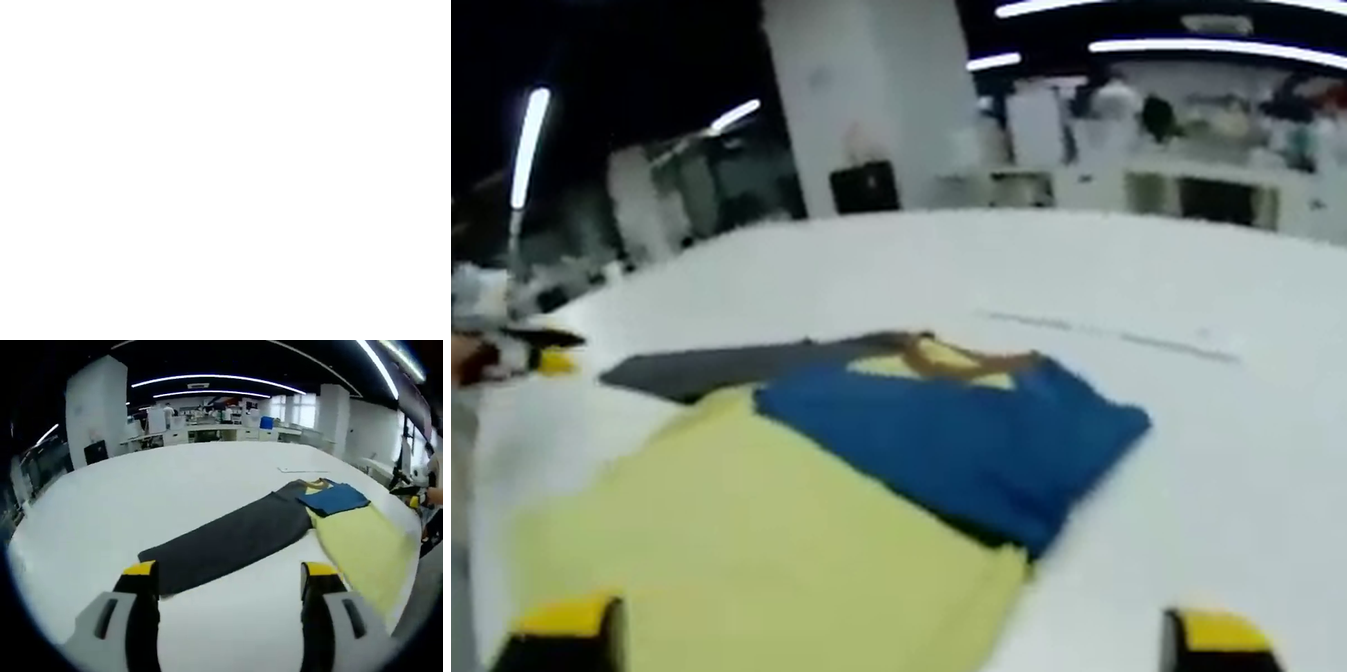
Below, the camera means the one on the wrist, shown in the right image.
Need the camera-distance difference: the spot at x=739, y=415 minus the blue sleeve at x=964, y=439. Measure in centimetres.

9.9 cm

camera to the spot at x=709, y=457 distance pls
Measure in centimetres.

34.7 cm

Depth reading at the spot at x=678, y=477? Measure in centimetres.

32.7 cm

Tell me how far into the scene the spot at x=951, y=32 sits, measured from the camera. Measure in centimetres.

296.5 cm

Could you estimate how far the spot at x=1058, y=93 is from the camera? Measure in centimetres.

225.7 cm

